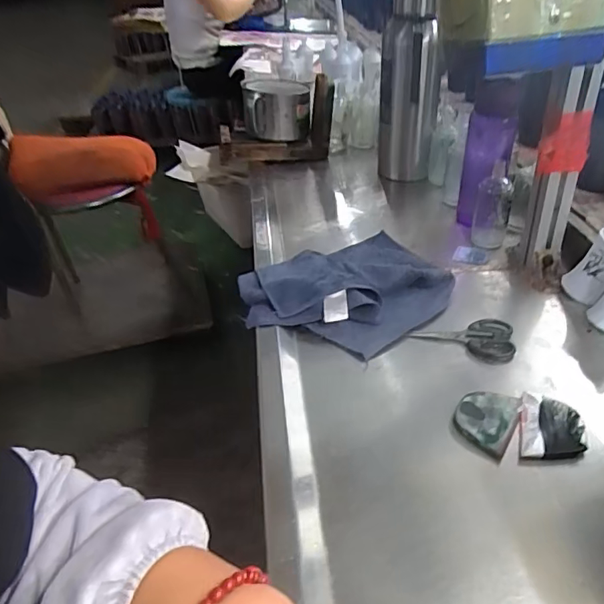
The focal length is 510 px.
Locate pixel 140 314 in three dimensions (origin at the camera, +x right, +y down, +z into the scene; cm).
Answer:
(-54.7, 5.9, 190.5)

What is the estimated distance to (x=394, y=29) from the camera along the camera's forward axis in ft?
2.955

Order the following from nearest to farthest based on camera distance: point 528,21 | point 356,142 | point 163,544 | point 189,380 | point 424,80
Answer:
point 163,544 < point 528,21 < point 424,80 < point 356,142 < point 189,380

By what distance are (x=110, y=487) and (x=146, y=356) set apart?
4.664 ft

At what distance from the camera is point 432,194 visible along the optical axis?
36.91 inches

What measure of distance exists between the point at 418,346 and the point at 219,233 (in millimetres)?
1886

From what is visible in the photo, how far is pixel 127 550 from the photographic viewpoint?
0.293m

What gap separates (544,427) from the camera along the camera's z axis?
1.446ft

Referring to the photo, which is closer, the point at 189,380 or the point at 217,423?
the point at 217,423

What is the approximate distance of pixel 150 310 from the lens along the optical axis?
1900mm

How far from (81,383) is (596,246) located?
5.322 feet

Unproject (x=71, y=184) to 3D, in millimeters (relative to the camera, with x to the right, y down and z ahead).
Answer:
(-657, -330, 1678)

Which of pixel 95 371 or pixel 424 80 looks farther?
pixel 95 371

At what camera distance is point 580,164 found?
0.604 meters

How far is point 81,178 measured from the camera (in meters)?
1.672

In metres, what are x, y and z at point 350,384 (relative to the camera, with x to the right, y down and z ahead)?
(0.053, 0.089, 0.525)

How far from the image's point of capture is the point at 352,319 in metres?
0.605

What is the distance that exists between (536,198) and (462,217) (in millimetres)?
207

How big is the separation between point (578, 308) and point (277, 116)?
2.390 feet

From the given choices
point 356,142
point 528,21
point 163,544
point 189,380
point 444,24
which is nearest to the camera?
point 163,544

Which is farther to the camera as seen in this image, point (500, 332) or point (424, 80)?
point (424, 80)

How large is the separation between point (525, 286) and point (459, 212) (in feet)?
0.762

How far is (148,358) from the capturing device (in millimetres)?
1724
